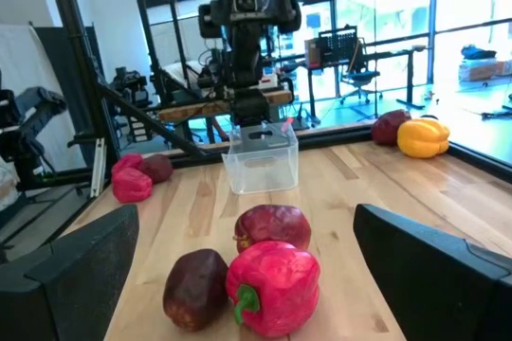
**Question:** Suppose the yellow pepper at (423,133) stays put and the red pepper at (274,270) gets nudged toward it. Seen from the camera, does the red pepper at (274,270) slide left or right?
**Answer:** right

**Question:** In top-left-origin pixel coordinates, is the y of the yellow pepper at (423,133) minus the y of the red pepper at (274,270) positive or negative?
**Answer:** negative

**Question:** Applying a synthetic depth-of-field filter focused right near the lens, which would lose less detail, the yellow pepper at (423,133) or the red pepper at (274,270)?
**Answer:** the red pepper

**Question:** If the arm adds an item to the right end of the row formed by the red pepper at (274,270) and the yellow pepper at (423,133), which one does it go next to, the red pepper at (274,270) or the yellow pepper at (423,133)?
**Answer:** the yellow pepper

